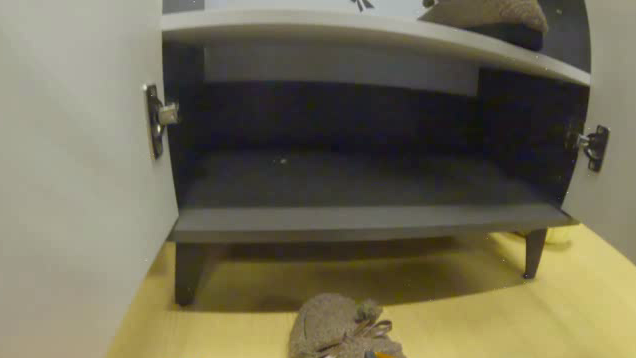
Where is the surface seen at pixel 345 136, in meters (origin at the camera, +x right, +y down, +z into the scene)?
(0.045, -0.077, 0.505)

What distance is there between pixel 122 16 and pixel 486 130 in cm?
55.9

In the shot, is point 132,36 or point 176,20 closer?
point 132,36

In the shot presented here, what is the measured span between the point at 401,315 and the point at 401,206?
140 mm

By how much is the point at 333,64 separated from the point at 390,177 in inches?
8.69

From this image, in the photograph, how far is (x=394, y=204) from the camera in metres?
0.318

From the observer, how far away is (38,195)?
0.090m

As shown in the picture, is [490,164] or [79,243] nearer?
[79,243]

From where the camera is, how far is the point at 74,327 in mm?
102

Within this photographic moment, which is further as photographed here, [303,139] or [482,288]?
[303,139]

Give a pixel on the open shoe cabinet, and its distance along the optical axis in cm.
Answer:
(376, 216), 29.2 cm

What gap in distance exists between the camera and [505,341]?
0.893 ft

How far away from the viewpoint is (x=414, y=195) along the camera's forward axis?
1.120 feet

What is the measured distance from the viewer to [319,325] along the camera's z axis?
0.807ft

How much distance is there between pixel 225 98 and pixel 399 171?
0.274 m

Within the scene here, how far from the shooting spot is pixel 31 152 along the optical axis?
0.279 feet

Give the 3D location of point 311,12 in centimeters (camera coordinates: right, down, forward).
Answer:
(0.0, -14.0, 20.8)

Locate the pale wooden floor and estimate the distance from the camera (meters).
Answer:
(534,319), 0.301 meters

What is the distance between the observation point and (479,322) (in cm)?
30.4
